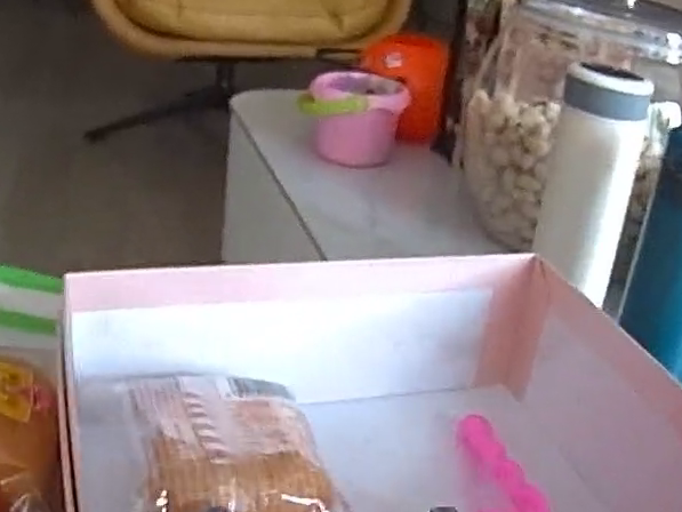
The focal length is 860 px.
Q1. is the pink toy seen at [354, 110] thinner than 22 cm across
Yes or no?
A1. Yes

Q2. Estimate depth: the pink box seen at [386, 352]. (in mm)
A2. 353 mm or so.

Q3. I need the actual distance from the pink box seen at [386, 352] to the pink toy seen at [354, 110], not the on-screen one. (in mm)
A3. About 653 mm apart.

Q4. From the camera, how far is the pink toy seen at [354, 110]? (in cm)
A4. The depth is 95.6 cm.

